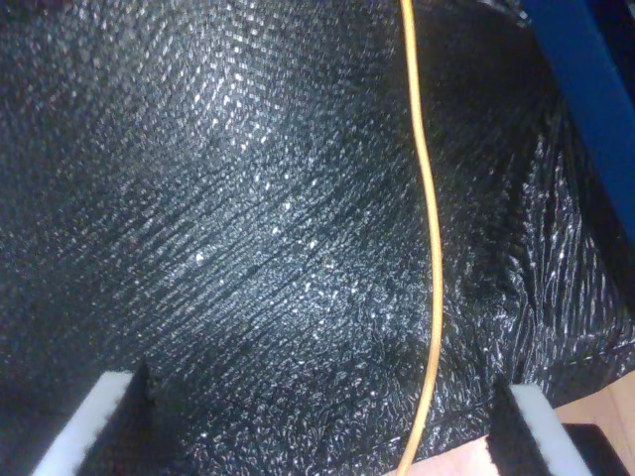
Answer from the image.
Estimate how far the point at (272, 159) lies from the point at (131, 187) in the physical scene. Round it.
10 centimetres
Estimate how far the point at (180, 60) lies from the point at (252, 33) in the physical scene. Round it.
6 centimetres
Estimate how far the point at (313, 413) lies from the point at (615, 277) in the physical scene. Round it.
22 centimetres
What's the z-distance of the point at (180, 60) from the camera? Round it.
43 centimetres
How far off is the point at (131, 187) from whoever took this picture? Round it.
40 centimetres
I'd like the distance from the camera to the point at (272, 159). Round it.
42 centimetres
Can you see whether the point at (313, 413) or the point at (252, 33) is farther from the camera?
The point at (252, 33)
How far does the camera sit from the point at (615, 277)? Round it.
41 centimetres
